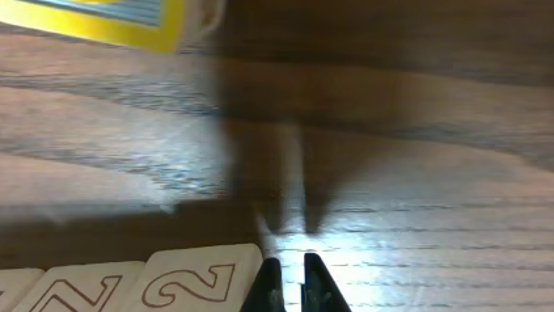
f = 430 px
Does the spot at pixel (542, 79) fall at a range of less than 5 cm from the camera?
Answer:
No.
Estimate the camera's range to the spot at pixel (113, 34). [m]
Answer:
The spot at pixel (113, 34) appears at a camera distance of 0.061 m.
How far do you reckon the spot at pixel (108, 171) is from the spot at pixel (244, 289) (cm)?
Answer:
From the spot at pixel (108, 171) to the spot at pixel (244, 289) it is 4.4 cm.
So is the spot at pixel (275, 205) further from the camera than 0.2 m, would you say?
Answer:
No.
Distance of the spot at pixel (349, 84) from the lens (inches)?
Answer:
The estimated depth of the spot at pixel (349, 84) from the camera is 3.6 in.
